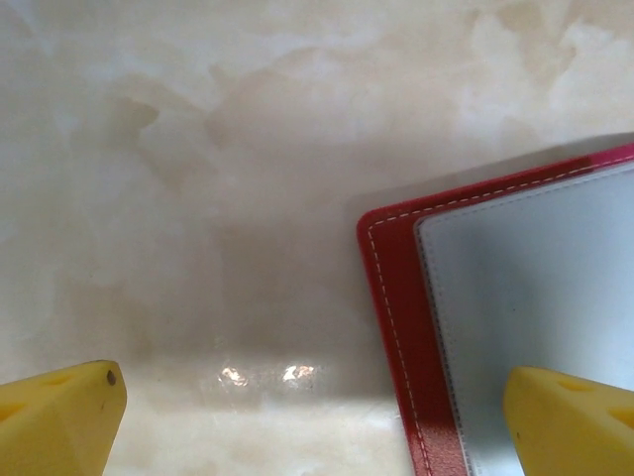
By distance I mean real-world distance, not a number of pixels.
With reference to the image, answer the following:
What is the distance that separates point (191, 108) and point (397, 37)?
0.174ft

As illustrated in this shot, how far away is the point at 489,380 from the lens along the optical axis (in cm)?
10.4

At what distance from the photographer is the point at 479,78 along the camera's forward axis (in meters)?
0.094

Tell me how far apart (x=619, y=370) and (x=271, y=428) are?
9.5cm

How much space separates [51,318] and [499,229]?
0.123 metres

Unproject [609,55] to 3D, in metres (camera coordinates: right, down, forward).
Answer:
(0.072, -0.045, 0.092)

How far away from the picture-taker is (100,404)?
8.5 centimetres

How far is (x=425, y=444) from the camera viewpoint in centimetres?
10.9

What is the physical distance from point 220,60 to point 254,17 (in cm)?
1.3

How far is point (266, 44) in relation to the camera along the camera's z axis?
0.308 ft

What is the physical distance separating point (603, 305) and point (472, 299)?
33 mm

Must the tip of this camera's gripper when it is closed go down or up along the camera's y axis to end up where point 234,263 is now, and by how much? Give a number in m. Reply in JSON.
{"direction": "up", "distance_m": 0.028}

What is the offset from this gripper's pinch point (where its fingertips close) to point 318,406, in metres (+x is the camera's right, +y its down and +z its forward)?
(0.001, 0.012, 0.016)

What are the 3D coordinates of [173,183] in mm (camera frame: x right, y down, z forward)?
(-35, -15, 100)

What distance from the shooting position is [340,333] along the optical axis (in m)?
0.106

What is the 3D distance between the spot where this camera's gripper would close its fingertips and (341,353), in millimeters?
16

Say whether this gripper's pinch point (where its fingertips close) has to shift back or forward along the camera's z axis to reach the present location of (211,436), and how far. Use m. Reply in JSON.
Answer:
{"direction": "forward", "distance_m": 0.018}

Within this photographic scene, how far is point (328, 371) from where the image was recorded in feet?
0.354

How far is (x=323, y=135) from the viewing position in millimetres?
97

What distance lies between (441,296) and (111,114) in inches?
3.78

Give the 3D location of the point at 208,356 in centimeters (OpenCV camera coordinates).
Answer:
(-2.8, 3.2, 10.8)

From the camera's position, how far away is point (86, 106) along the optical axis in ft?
0.319
